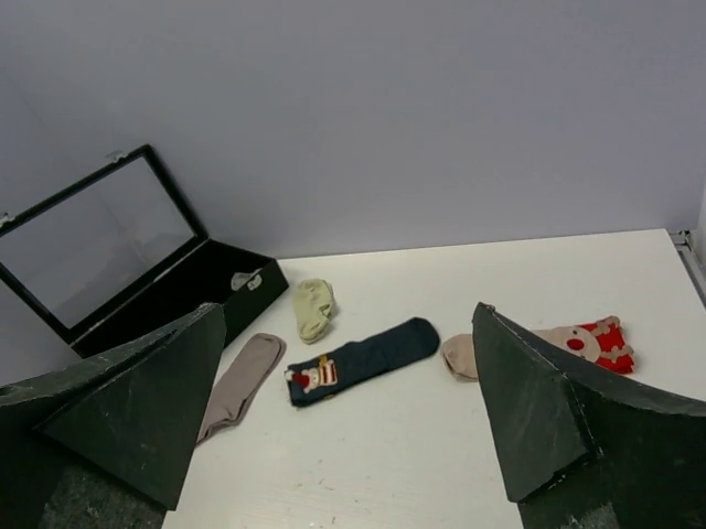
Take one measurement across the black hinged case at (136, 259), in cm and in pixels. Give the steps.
Real size ≈ 36.0 cm
Edge pixels: (62, 338), (188, 205)
Apparent size = sqrt((188 - 62)^2 + (338 - 205)^2) = 183 px
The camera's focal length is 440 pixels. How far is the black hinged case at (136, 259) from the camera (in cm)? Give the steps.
Distance from the camera = focal length * real size / apparent size = 440 * 36.0 / 183 = 86.6 cm
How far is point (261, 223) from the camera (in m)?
0.946
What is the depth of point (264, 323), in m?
0.833
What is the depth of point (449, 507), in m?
0.488
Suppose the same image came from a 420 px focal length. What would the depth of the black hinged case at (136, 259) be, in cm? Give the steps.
Distance from the camera = focal length * real size / apparent size = 420 * 36.0 / 183 = 82.6 cm
